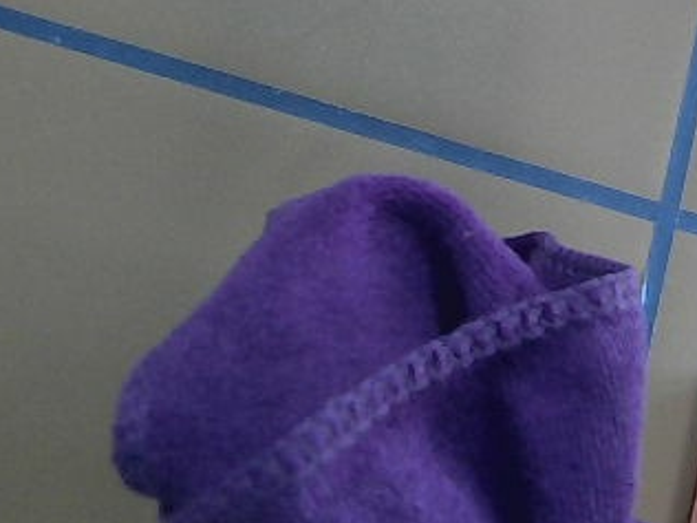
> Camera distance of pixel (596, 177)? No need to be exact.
47cm
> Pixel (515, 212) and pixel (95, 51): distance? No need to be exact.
20cm
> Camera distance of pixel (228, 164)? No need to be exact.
46cm
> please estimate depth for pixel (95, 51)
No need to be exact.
46cm
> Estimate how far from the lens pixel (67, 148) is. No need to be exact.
45cm
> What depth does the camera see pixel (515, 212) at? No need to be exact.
47cm
